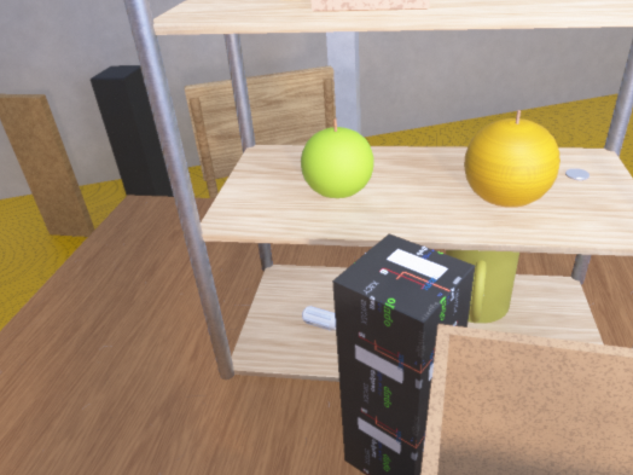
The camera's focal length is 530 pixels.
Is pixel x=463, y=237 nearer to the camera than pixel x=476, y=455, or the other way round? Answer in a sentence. Between pixel x=476, y=455 and pixel x=463, y=237, the one closer to the camera is pixel x=476, y=455.
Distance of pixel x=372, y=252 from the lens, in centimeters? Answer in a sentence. The distance from the camera to pixel x=372, y=252 is 35.2 cm.
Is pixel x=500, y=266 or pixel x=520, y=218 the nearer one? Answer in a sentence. Depth-wise, of pixel x=500, y=266 and pixel x=520, y=218, the nearer is pixel x=520, y=218.
